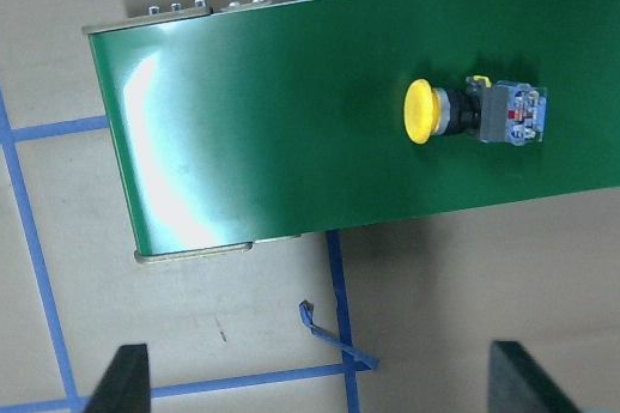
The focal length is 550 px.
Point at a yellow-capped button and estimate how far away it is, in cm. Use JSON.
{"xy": [423, 104], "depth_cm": 32.4}
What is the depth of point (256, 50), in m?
0.341
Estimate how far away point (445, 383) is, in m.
0.478
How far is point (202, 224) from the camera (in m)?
0.366
